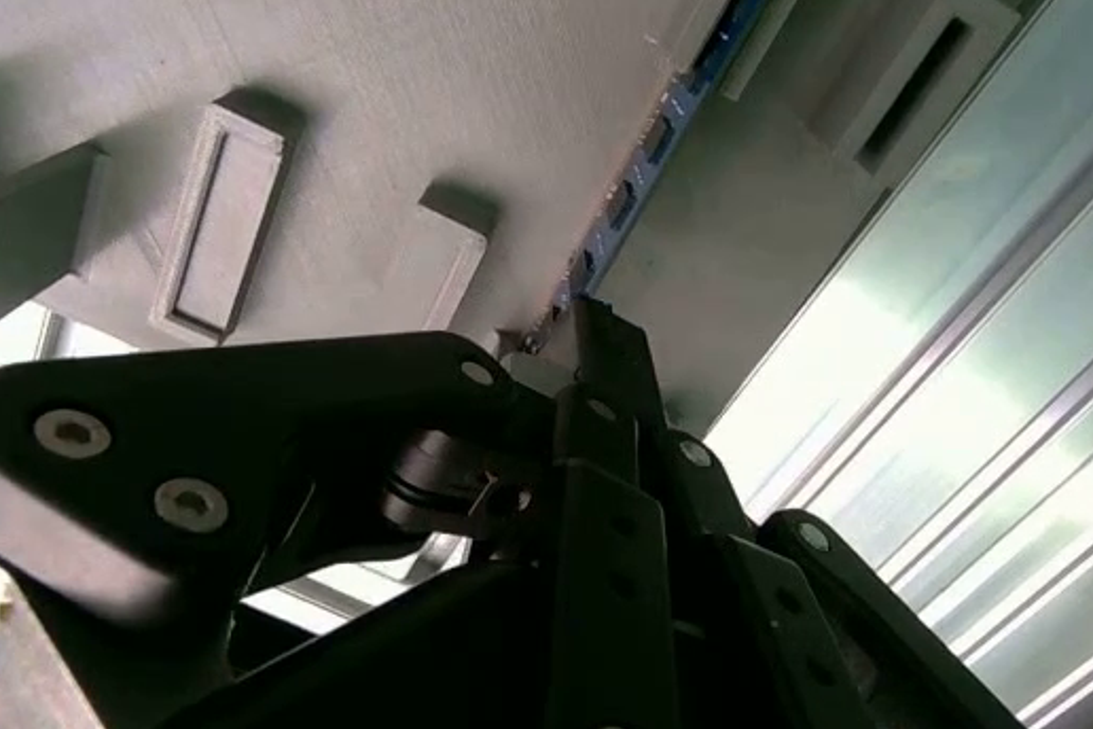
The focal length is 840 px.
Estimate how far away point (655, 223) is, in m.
0.190
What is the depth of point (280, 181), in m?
0.184
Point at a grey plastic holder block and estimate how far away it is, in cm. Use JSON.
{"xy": [251, 130], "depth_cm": 17.2}
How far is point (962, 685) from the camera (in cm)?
10.0
